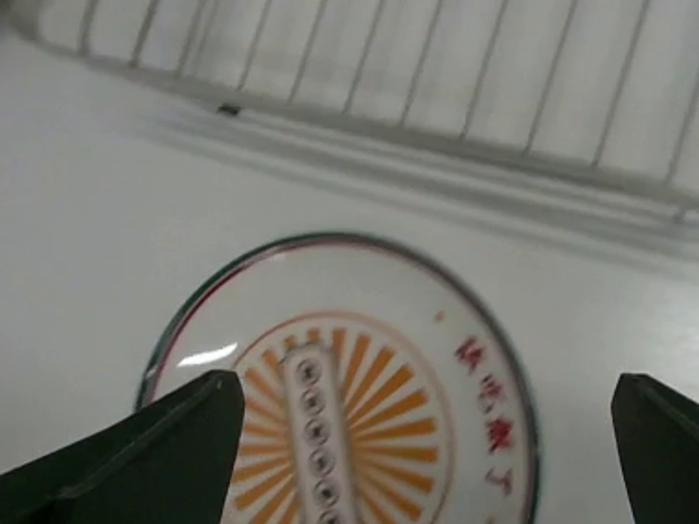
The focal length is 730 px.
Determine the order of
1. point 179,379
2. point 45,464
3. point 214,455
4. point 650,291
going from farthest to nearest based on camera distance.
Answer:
point 179,379 → point 650,291 → point 214,455 → point 45,464

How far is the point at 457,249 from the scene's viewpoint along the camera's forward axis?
330 millimetres

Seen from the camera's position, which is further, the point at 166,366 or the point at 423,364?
the point at 166,366

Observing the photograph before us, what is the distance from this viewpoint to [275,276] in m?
0.37

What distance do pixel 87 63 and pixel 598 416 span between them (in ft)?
1.15

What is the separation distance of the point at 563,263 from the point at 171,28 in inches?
10.23

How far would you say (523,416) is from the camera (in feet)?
0.99

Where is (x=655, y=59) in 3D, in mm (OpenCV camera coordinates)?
(134, -89, 305)

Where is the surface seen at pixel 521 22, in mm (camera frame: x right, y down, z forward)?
(81, -112, 334)

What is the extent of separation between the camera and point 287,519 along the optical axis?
13.30 inches

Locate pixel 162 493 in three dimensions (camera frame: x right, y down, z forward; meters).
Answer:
(-0.027, 0.034, 0.110)

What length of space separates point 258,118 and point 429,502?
212 millimetres

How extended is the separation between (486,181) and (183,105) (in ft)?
0.59

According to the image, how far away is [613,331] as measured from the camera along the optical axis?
0.965 feet

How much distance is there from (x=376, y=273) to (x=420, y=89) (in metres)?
0.09

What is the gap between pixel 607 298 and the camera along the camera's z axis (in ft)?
0.98

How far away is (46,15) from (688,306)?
0.41 meters

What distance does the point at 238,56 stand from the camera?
0.40 metres

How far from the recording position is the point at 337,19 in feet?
1.24

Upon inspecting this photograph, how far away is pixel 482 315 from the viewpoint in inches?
12.49

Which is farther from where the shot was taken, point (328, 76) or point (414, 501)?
point (328, 76)

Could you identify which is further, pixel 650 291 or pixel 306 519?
pixel 306 519

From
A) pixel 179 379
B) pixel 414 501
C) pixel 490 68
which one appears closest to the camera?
pixel 414 501
